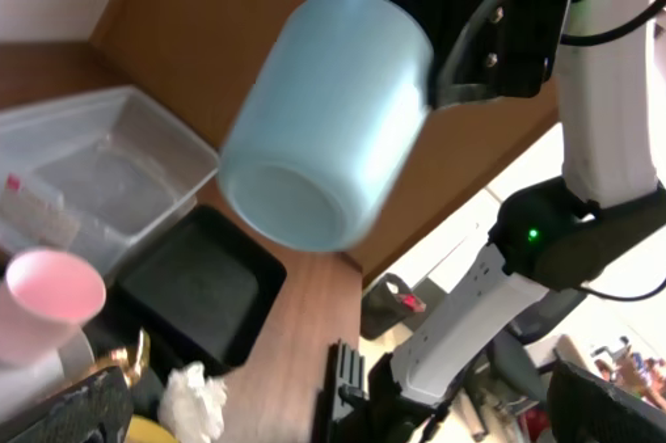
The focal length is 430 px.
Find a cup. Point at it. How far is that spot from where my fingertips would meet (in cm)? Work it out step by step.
Where the fingertips would meet: at (336, 387), depth ≈ 9.5 cm
Cup: at (53, 290), depth ≈ 36.1 cm
Forward = object depth - fingertip depth = 36.1 - 9.5 = 26.6 cm
Right of the fingertips ≈ -24.5 cm
Down from the fingertips ≈ 1.2 cm
Distance = √(forward² + right² + down²) = √(26.6² + (-24.5)² + 1.2²) = 36.2 cm
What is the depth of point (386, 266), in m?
1.058
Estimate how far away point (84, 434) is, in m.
0.079
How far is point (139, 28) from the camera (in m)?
0.908
